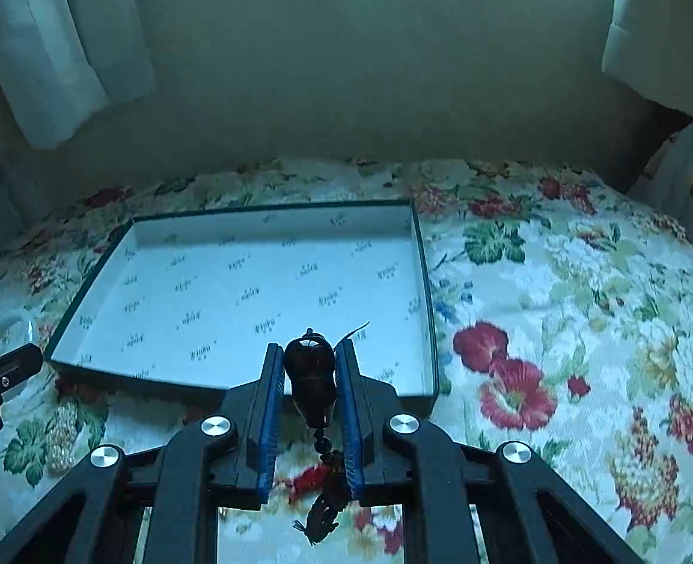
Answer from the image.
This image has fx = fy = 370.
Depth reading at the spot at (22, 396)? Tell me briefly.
The spot at (22, 396) lies at roughly 9.8 in from the camera.
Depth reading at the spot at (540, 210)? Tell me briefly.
The spot at (540, 210) lies at roughly 16.3 in from the camera.
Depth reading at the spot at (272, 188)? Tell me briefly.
The spot at (272, 188) lies at roughly 18.4 in from the camera.
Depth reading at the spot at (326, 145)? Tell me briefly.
The spot at (326, 145) lies at roughly 22.7 in from the camera.
